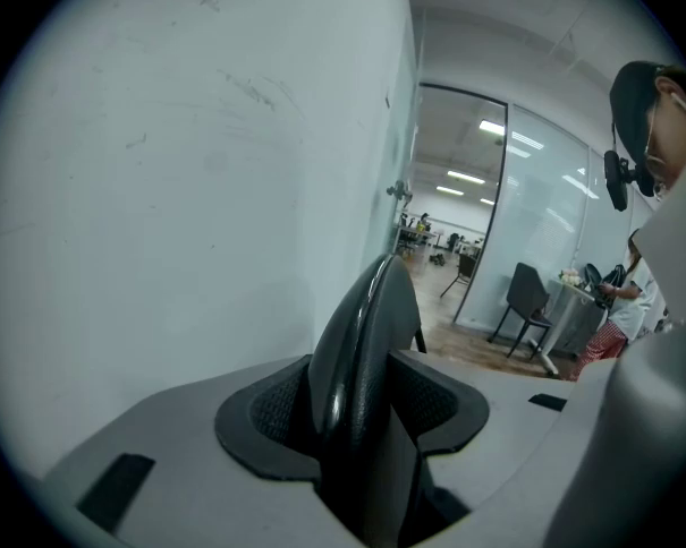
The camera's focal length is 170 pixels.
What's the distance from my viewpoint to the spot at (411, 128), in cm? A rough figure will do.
It's roughly 82 cm from the lens.
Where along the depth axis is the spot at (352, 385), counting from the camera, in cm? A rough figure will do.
Roughly 8 cm from the viewpoint.
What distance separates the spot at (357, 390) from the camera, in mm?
I'd estimate 80 mm.
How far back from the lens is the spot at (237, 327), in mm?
I'd say 243 mm.
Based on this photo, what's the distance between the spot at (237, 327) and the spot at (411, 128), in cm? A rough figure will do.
129 cm or so.
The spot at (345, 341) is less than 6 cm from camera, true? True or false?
false
